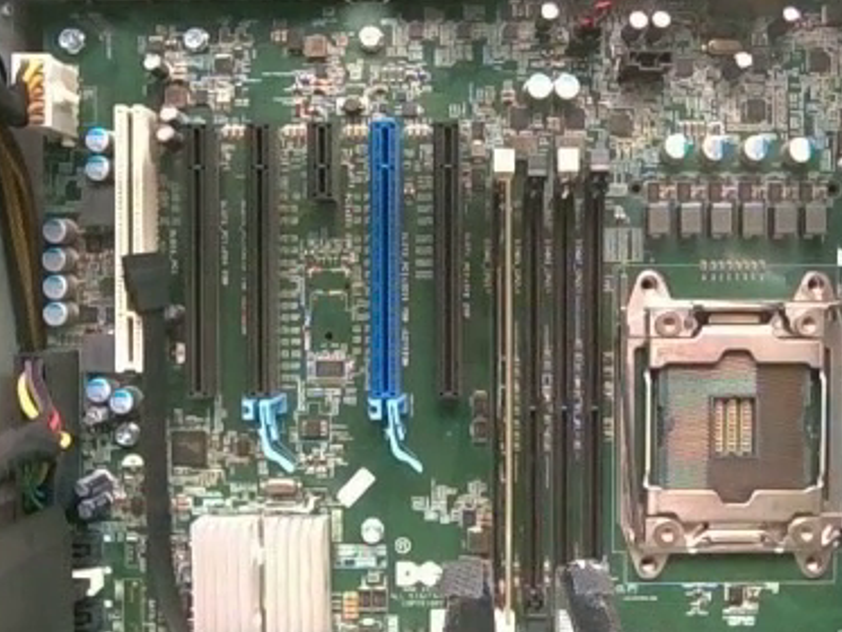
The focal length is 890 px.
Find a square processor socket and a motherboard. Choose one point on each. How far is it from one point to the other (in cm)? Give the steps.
Square processor socket: pixel (734, 384), depth ≈ 29.5 cm
Motherboard: pixel (518, 265), depth ≈ 29.5 cm
Difference across the image ≈ 8.2 cm
Depth difference = 29.5 - 29.5 = 0.0 cm
Total distance = √(difference across the image² + depth difference²) = √(8.2² + 0.0²) = 8.2 cm
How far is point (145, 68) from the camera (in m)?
0.287
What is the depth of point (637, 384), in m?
0.297
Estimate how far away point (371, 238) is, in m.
0.292
